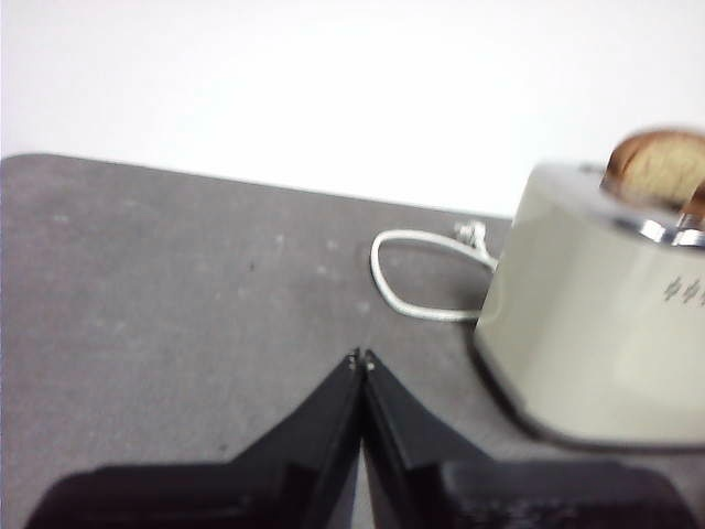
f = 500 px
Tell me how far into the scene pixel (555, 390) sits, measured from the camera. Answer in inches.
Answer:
It's roughly 14.2 in from the lens.
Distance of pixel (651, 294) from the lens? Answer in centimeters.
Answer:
Depth: 31.4 cm.
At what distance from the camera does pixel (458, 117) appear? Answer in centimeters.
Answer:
It's about 78.6 cm away.
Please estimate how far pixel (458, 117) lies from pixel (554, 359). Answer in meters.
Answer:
That's roughly 0.523 m.
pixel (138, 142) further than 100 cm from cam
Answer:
no
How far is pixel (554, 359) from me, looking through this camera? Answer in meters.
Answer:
That's 0.357 m.
